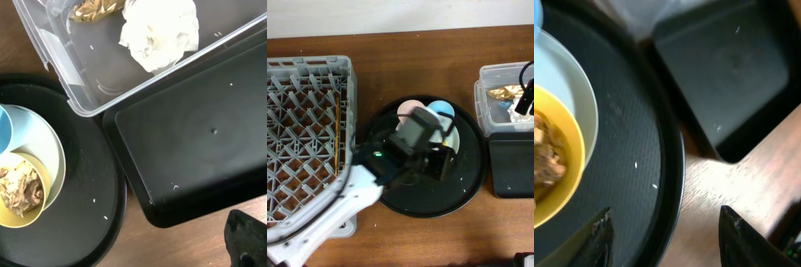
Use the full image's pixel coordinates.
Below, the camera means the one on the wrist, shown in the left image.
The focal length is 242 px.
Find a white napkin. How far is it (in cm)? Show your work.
Location: (159, 33)
Opposite edges: (120, 37), (198, 37)
Size in the image = 198 − 120 = 78 px
Actual size ≈ 10.0 cm
Distance from the camera = focal length × actual size ÷ size in the image = 242 × 10.0 ÷ 78 = 31.0 cm
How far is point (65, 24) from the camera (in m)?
0.365
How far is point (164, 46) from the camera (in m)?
0.314
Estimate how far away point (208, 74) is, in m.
0.339
